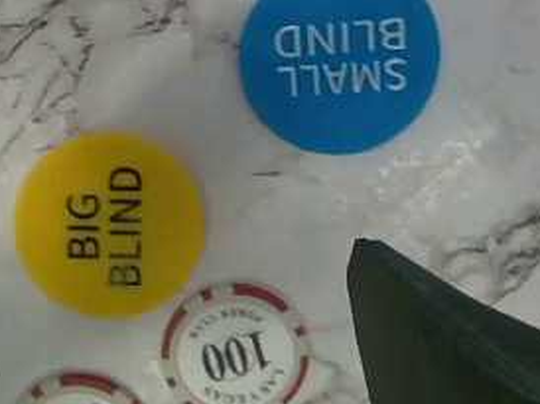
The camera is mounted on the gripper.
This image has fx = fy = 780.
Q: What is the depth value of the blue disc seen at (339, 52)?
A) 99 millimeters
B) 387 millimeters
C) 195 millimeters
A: C) 195 millimeters
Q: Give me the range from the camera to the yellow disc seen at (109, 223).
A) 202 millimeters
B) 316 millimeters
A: A) 202 millimeters
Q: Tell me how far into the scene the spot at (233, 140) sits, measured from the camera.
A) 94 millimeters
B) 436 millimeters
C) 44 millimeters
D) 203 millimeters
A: D) 203 millimeters
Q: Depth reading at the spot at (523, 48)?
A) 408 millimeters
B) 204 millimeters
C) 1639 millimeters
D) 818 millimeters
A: B) 204 millimeters
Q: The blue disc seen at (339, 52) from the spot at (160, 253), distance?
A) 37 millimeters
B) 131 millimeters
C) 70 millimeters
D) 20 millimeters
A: C) 70 millimeters
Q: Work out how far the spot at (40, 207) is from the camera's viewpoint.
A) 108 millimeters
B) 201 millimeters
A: B) 201 millimeters
